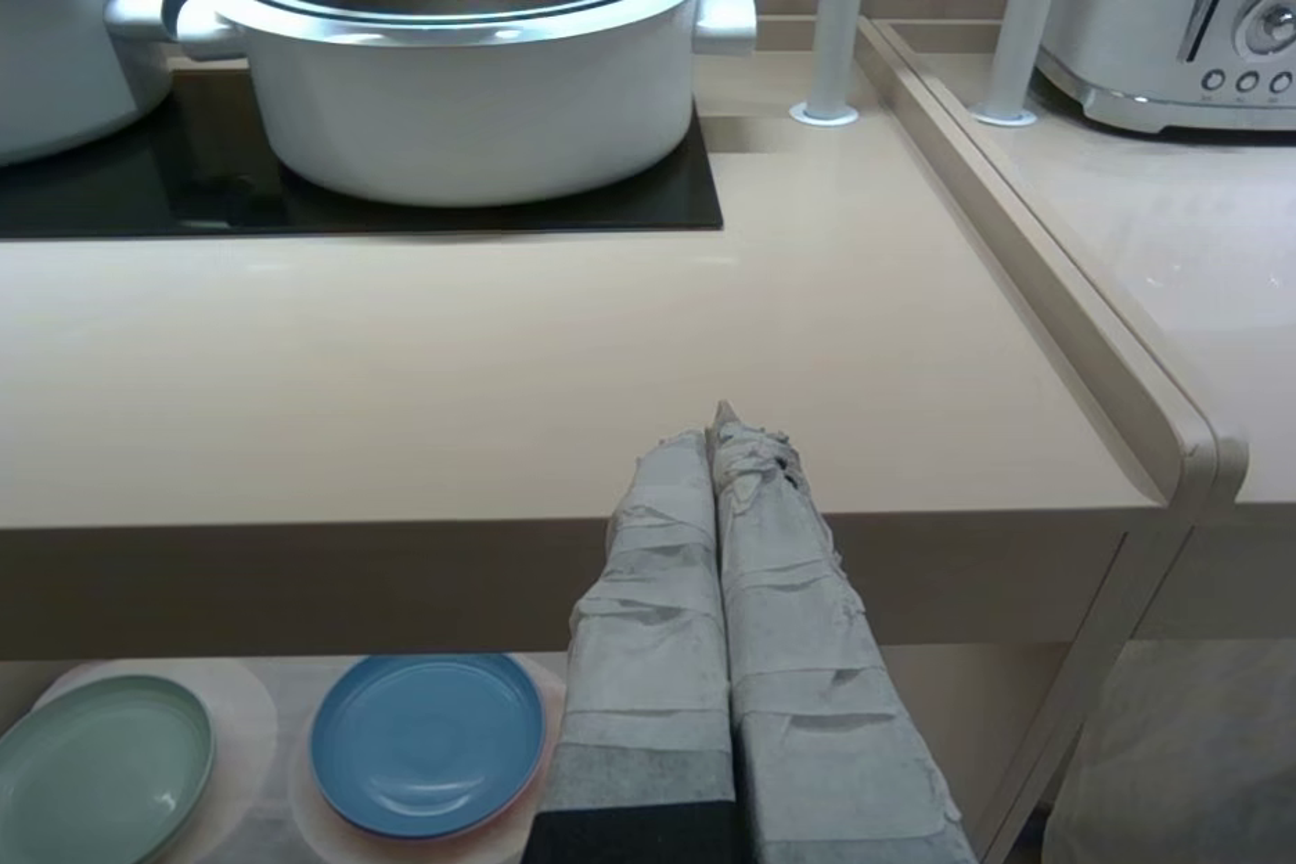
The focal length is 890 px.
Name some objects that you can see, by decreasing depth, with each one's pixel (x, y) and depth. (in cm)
- blue plate: [402, 747], 74.4 cm
- silver cooking pot: [425, 103], 52.0 cm

